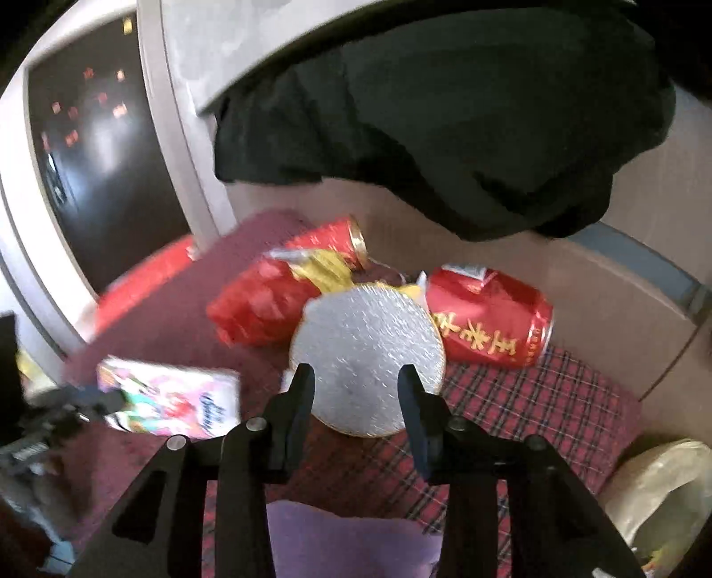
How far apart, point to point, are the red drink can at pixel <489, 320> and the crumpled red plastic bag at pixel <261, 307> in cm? 16.9 centimeters
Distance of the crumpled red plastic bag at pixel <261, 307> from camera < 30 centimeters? Yes
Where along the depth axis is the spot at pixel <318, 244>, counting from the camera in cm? 27.0 centimeters
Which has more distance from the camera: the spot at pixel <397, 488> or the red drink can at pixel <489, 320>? The red drink can at pixel <489, 320>
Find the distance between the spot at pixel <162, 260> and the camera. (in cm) 161.4 centimeters
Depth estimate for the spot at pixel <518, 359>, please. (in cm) 17.1 centimeters
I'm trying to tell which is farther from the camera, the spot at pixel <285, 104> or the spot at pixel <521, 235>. The spot at pixel <285, 104>
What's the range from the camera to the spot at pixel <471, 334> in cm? 19.1 centimeters
